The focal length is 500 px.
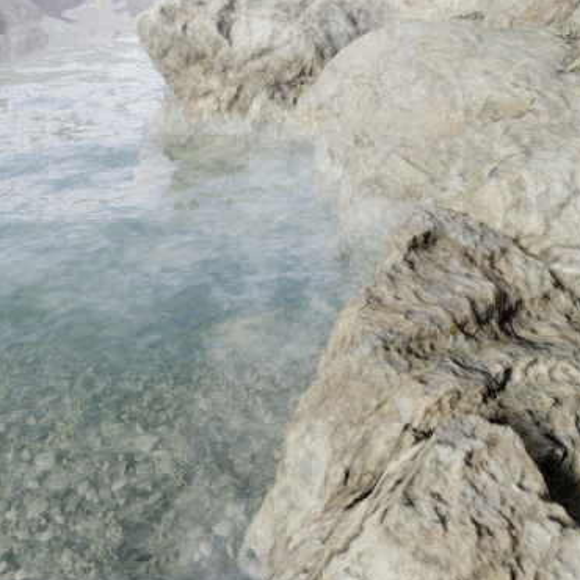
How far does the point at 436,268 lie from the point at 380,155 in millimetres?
3756

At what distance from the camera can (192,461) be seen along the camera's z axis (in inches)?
170

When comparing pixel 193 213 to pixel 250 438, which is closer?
pixel 250 438

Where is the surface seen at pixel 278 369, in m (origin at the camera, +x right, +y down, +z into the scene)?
(-0.12, 0.87, 5.27)

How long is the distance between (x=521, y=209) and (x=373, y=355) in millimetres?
2329

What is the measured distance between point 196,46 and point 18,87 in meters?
17.4

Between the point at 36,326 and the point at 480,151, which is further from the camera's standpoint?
the point at 36,326

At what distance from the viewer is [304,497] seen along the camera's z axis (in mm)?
2692

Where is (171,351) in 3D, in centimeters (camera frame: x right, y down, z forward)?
(-152, 84, 644)

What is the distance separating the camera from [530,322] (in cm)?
366

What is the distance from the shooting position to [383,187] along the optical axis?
6822mm

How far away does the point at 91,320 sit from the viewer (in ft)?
23.8

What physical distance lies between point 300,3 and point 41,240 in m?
7.18

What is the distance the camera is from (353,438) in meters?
2.67

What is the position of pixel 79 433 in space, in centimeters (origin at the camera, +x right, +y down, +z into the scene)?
(-208, 144, 483)

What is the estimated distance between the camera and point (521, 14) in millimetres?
9245

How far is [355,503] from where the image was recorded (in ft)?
7.31

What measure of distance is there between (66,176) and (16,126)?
4604mm

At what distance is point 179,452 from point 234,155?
747cm

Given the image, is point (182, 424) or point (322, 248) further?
point (322, 248)

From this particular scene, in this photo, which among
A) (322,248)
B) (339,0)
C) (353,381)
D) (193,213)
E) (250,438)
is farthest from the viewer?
(339,0)

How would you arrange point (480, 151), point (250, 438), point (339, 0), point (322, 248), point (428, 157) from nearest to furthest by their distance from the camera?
point (250, 438), point (480, 151), point (428, 157), point (322, 248), point (339, 0)

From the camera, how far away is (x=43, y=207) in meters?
11.3
